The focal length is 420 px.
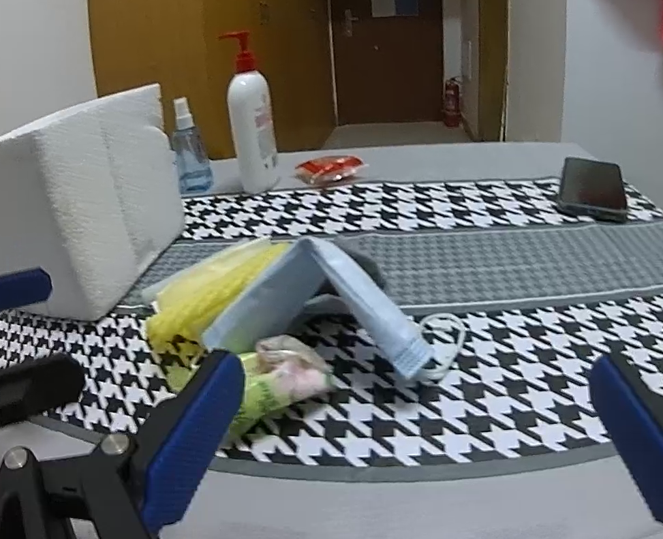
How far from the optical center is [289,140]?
2.485 metres

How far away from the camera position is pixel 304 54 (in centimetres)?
272.0

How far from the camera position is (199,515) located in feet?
0.560

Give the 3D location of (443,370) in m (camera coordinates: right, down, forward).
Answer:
(0.063, 0.059, 0.231)

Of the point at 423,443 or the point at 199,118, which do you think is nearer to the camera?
the point at 423,443

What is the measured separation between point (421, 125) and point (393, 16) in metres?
1.092

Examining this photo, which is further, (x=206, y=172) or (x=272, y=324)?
(x=206, y=172)

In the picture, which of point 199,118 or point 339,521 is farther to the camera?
point 199,118

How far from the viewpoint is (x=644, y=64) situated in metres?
0.993

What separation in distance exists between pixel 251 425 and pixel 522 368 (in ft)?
0.507

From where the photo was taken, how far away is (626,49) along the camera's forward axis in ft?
3.238

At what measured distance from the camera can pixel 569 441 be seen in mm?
170

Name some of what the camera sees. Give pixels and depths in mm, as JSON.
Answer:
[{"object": "blue cloth", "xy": [373, 313], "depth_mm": 205}, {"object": "mat", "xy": [552, 370], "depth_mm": 213}]

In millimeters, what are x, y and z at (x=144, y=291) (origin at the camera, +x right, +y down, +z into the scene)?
(-152, 20, 315)

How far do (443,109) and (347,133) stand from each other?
37.70 inches

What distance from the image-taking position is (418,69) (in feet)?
11.537

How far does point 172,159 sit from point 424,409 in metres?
0.349

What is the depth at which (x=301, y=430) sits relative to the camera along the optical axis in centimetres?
21.0
